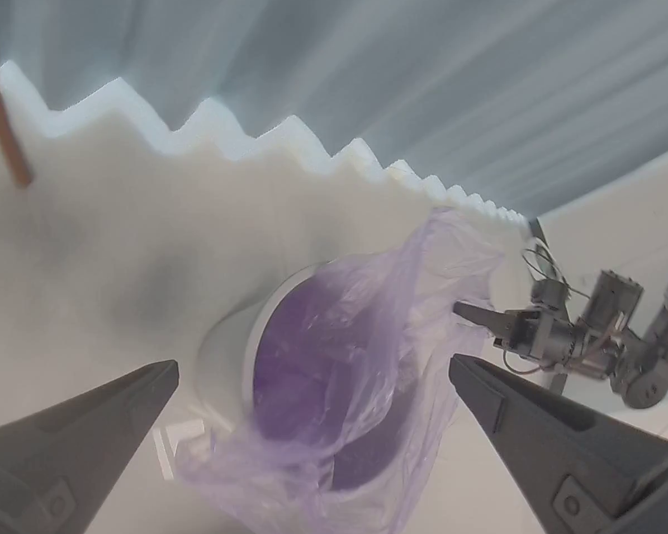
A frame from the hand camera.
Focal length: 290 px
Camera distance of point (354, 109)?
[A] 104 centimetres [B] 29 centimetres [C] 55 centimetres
C
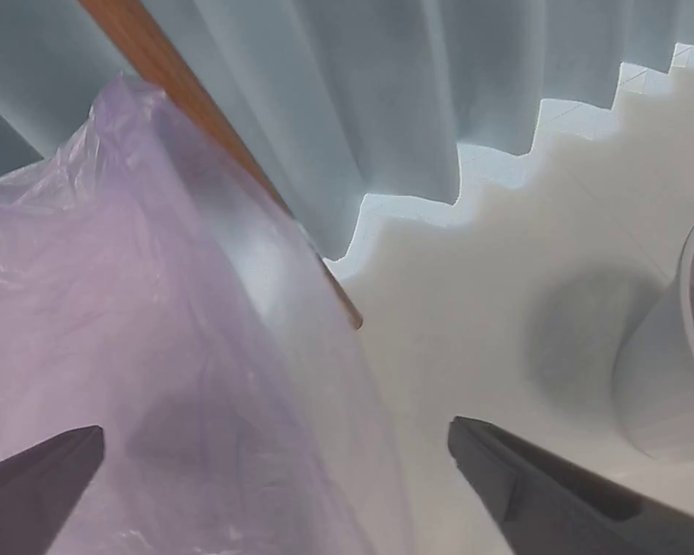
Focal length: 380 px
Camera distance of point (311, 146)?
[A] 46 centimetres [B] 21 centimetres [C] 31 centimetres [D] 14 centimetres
A
